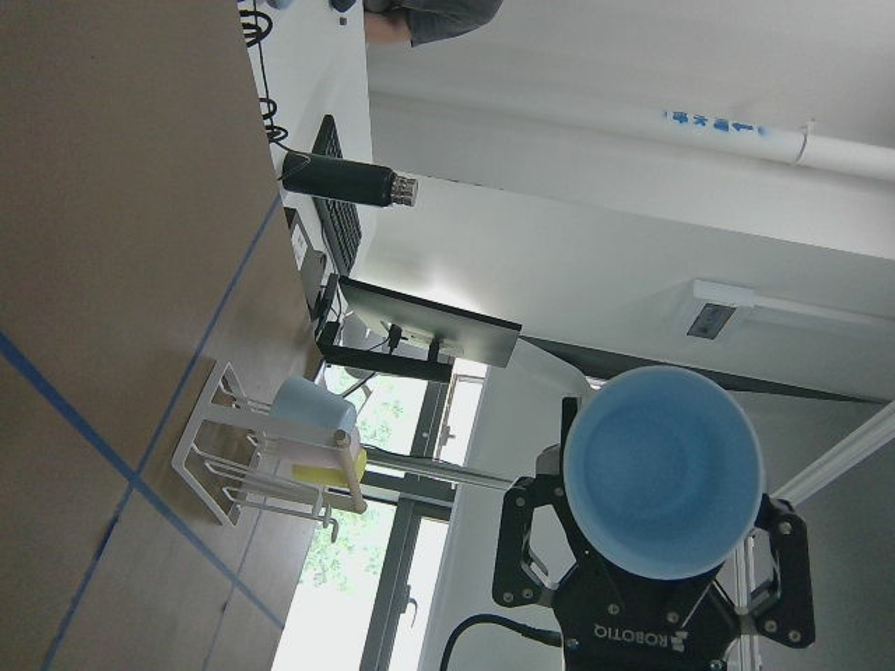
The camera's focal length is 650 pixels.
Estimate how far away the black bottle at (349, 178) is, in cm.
106.7
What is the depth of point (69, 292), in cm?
46.8
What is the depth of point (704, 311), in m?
2.55
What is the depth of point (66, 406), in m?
0.47
